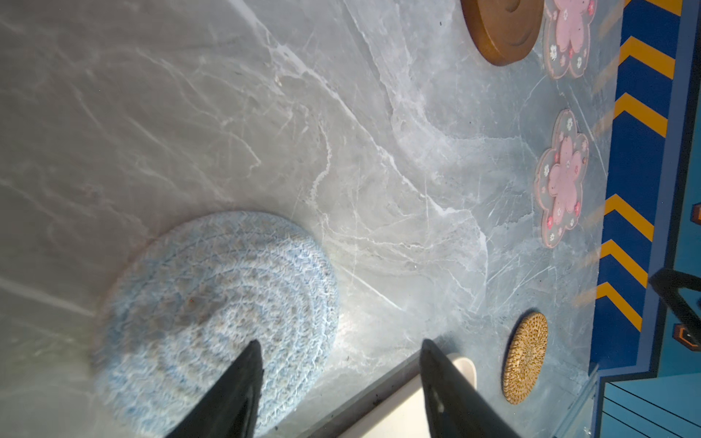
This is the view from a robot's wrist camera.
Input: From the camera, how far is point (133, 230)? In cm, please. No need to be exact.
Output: Approximately 10 centimeters.
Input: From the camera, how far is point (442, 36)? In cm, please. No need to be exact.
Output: Approximately 17 centimeters.
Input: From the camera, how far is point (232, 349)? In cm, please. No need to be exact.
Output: Approximately 12 centimeters.
